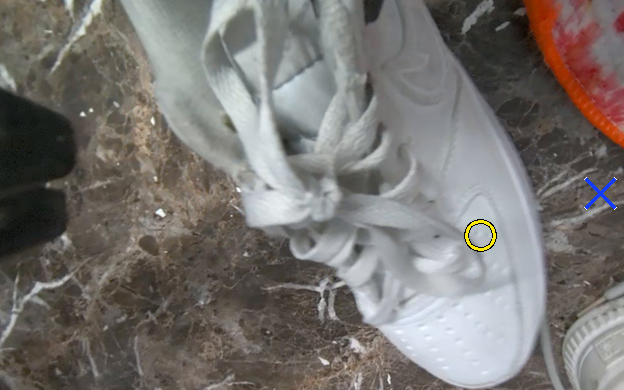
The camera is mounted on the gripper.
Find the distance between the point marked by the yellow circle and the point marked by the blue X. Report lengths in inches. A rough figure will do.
3in
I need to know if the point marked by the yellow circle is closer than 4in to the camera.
no
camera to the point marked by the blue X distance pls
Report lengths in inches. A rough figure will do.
6in
